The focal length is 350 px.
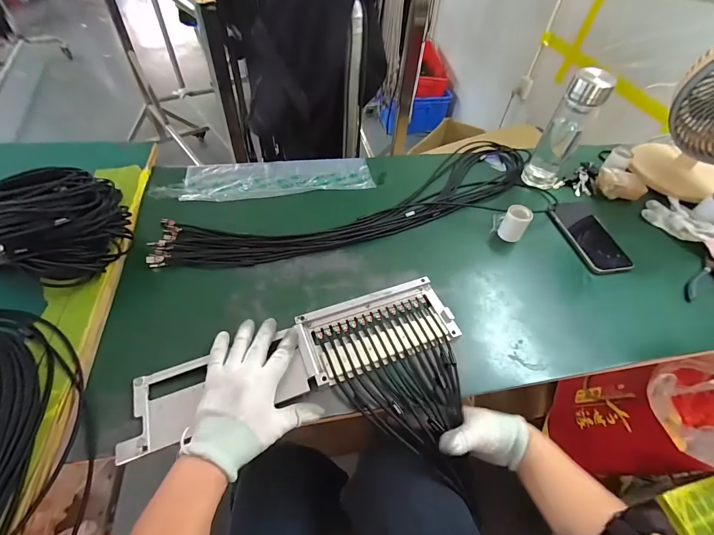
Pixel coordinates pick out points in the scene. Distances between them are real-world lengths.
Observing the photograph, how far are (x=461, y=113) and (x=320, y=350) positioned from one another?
7.057 feet

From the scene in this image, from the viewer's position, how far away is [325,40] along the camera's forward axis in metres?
0.712

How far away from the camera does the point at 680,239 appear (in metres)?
0.620

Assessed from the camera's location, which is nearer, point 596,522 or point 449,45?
point 596,522

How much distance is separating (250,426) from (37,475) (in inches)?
8.15

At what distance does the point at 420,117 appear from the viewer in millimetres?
2168

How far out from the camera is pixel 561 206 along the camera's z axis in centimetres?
67.5

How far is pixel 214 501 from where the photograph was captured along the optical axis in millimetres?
306

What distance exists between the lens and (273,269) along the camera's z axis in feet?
1.725

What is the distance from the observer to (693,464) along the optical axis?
0.552 metres

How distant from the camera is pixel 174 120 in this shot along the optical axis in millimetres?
1924

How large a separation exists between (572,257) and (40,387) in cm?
75.2

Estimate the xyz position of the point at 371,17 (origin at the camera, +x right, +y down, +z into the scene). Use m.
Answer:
(0.029, -0.512, 0.712)

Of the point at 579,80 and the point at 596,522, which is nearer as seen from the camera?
the point at 596,522

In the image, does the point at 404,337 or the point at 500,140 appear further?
the point at 500,140

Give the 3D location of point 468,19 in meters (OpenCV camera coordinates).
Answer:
(0.612, -1.372, 1.926)

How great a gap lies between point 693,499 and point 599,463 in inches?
6.32

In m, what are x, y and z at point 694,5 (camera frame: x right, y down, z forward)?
(0.942, -0.734, 0.975)

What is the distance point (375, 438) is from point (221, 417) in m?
0.207

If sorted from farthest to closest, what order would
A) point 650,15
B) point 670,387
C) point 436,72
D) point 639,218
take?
point 436,72, point 650,15, point 639,218, point 670,387

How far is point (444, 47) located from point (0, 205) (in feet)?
7.932

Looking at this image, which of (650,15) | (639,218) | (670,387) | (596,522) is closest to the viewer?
(596,522)

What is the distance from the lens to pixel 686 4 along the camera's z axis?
0.995 m
